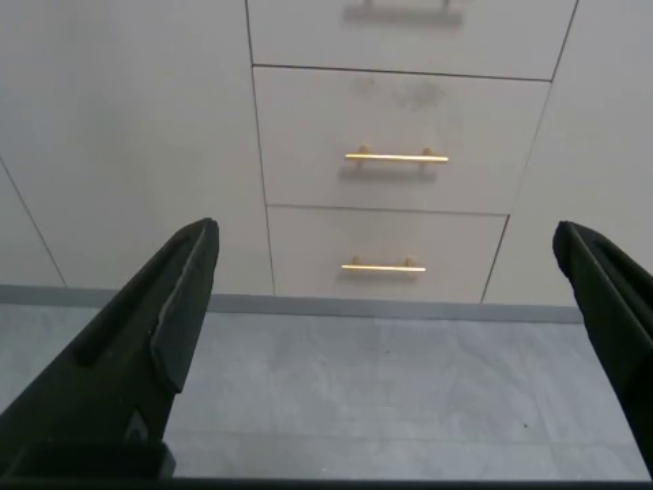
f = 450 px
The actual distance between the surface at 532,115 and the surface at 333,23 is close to 304 mm.
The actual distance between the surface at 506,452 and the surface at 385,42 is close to 676 mm.
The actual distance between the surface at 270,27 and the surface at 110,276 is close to 561 mm.
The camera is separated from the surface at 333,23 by 552 mm.
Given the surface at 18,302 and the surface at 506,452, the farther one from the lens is the surface at 18,302.
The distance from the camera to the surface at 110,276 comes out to 867 mm.
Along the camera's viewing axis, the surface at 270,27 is 560 mm out.
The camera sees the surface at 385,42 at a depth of 563 mm.
